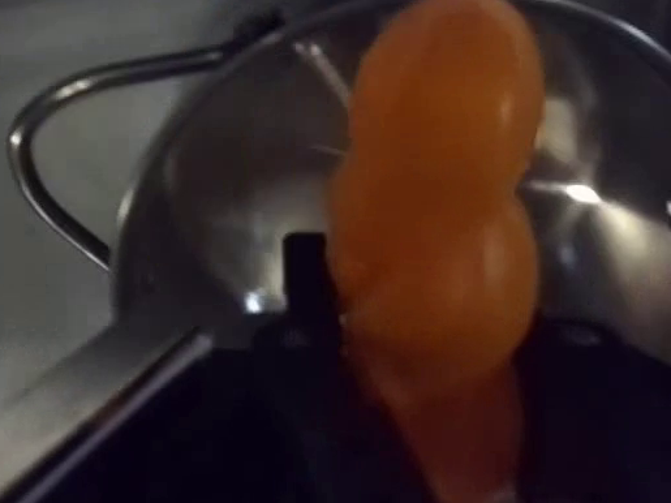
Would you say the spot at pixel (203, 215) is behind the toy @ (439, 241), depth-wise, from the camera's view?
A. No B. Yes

B.

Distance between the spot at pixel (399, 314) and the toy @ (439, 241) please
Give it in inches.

0.4 inches

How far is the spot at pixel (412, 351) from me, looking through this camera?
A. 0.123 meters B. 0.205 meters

A.

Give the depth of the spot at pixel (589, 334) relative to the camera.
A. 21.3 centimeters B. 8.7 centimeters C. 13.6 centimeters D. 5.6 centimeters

C.

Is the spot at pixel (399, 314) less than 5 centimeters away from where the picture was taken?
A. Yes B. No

B.

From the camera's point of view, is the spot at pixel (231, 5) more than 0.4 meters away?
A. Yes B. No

B.

